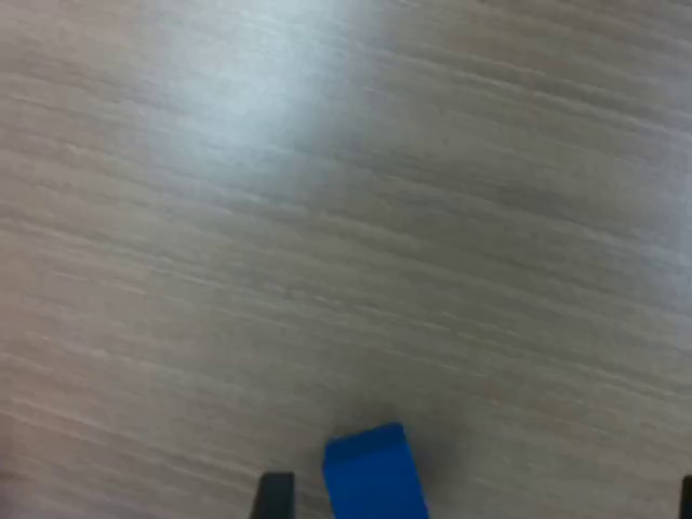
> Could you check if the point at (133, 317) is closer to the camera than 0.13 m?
No.
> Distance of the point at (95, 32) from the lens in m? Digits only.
0.210
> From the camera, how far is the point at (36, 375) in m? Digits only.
0.213
